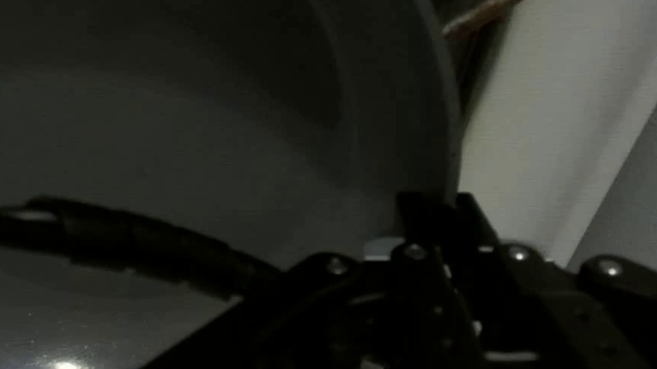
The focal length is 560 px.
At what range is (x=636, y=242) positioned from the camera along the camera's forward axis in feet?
0.912

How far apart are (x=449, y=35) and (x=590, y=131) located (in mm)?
97

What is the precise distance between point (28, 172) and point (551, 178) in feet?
0.699

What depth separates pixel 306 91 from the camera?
17.4 centimetres

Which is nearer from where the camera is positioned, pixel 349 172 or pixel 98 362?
pixel 349 172

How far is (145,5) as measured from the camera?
16.6 centimetres

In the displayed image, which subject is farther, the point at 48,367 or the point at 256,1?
the point at 48,367

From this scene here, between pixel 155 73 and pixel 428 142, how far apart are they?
0.090 metres

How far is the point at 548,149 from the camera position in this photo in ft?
0.793

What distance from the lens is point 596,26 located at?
21.4cm

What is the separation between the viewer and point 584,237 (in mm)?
274

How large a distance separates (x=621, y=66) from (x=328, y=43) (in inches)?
5.26

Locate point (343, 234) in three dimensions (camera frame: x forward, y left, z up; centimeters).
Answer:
(19.4, -0.5, -1.7)

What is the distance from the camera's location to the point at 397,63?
150 mm

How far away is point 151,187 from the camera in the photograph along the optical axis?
19.9 centimetres

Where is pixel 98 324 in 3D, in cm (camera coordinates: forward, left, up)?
(21.7, 8.9, -5.4)

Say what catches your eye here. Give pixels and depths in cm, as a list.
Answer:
- dark frying pan [191, 119]: 18.7 cm

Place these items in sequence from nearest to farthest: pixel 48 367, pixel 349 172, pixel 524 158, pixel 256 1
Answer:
pixel 256 1 → pixel 349 172 → pixel 48 367 → pixel 524 158
